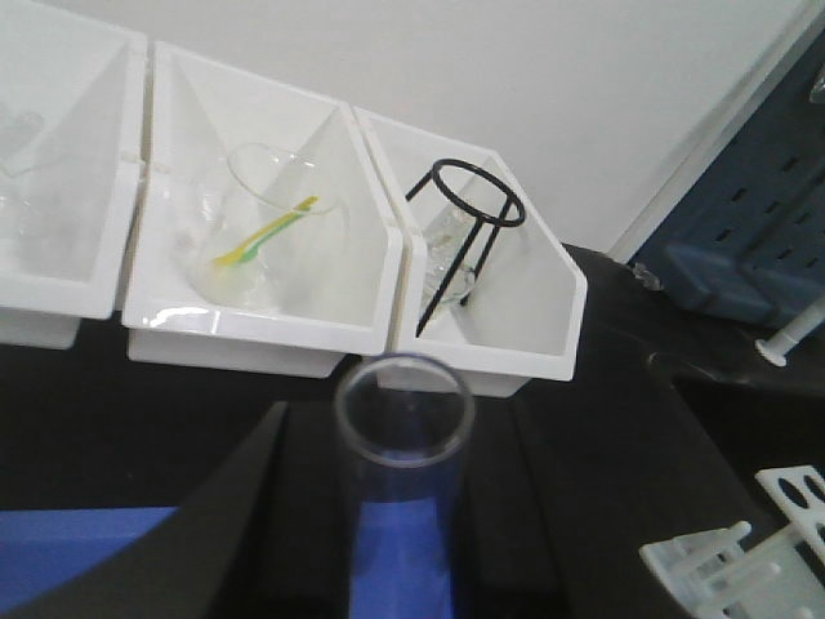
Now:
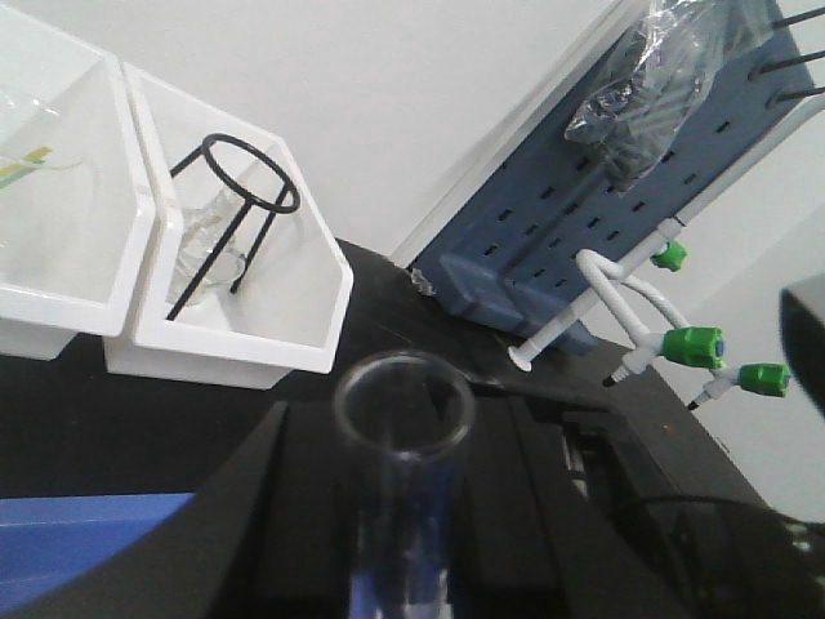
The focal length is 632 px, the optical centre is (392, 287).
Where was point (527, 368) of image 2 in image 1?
[782, 363]
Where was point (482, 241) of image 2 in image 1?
[713, 226]
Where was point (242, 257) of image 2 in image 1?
[471, 271]
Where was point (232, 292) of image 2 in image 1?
[462, 305]
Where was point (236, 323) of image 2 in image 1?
[470, 335]
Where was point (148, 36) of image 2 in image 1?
[369, 78]
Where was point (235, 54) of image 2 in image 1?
[445, 79]
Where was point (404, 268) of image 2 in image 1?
[624, 264]
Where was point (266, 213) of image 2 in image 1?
[491, 227]
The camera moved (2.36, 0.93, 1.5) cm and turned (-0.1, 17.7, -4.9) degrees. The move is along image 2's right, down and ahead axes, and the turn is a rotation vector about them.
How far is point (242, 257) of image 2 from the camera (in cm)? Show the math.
Same point in image 1: (471, 271)
Lens distortion: small
Corrected for the turn = (471, 271) rotated by (0.1, -17.7, 4.9) degrees = (275, 268)
Shift in x = 275 − 242 = 33 px
Pixels from centre = 275 − 392 = -117 px
Depth = (focal length × move right − pixels from centre × move ahead) / shift = (632 × 2.36 − (-117) × 1.5) / 33 = (1491.52 − (-175.5)) / 33 = 1667.02 / 33 = 50.5 cm
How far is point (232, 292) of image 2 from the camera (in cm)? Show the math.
Same point in image 1: (462, 305)
Lens distortion: small
Corrected for the turn = (462, 305) rotated by (0.1, -17.7, 4.9) degrees = (263, 302)
Shift in x = 263 − 232 = 31 px
Pixels from centre = 263 − 392 = -129 px
Depth = (focal length × move right − pixels from centre × move ahead) / shift = (632 × 2.36 − (-129) × 1.5) / 31 = (1491.52 − (-193.5)) / 31 = 1685.02 / 31 = 54.4 cm
